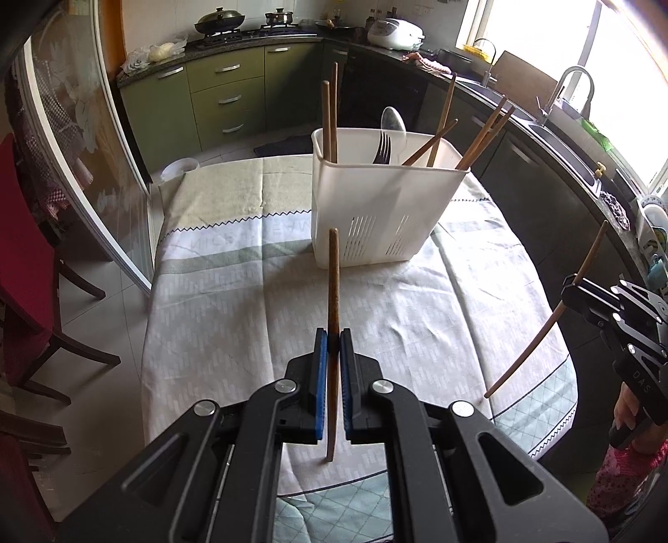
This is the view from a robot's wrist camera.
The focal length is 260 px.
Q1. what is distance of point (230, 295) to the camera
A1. The camera is 11.2 in from point (230, 295).

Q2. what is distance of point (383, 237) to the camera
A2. The camera is 10.9 in from point (383, 237).

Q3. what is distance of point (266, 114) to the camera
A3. The camera is 57.3 in from point (266, 114).

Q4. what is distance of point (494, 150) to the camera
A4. The camera is 28.6 in from point (494, 150).

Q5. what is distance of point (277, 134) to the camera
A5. The camera is 65.1 in from point (277, 134).

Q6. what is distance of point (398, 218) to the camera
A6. The camera is 9.8 in from point (398, 218).

